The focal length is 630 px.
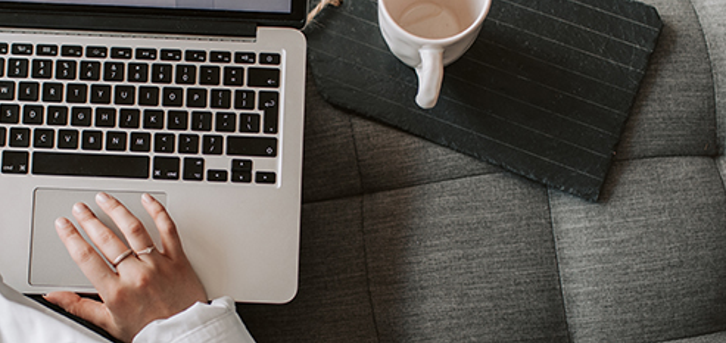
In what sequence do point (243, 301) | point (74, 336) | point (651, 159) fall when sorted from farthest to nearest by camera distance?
1. point (651, 159)
2. point (243, 301)
3. point (74, 336)

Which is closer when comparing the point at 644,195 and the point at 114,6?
the point at 114,6

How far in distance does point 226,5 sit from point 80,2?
0.48ft

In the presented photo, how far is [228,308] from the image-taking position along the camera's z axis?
1.97 ft

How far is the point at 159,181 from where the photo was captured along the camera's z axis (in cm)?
61

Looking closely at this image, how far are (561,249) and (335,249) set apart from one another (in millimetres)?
244

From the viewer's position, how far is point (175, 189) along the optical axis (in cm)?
61

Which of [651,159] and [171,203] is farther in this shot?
[651,159]

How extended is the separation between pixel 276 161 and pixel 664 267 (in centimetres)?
43

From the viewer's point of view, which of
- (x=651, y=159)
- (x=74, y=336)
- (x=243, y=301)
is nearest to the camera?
(x=74, y=336)

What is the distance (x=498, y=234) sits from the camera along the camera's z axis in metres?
0.71

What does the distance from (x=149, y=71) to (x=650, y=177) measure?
0.55 metres

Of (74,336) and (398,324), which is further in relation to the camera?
(398,324)

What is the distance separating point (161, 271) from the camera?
0.59 metres

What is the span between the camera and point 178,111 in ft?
2.04

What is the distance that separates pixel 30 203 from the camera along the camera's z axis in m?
0.59

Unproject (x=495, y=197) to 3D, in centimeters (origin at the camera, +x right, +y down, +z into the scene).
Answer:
(14, 3, 71)

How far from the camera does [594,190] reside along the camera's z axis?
2.32 ft

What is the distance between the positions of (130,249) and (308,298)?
0.67ft

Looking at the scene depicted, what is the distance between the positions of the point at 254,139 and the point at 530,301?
0.34 m

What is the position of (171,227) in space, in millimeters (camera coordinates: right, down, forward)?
(-186, 54, 594)

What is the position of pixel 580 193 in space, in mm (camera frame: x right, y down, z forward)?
(229, 23, 710)

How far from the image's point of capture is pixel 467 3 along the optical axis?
2.24 ft
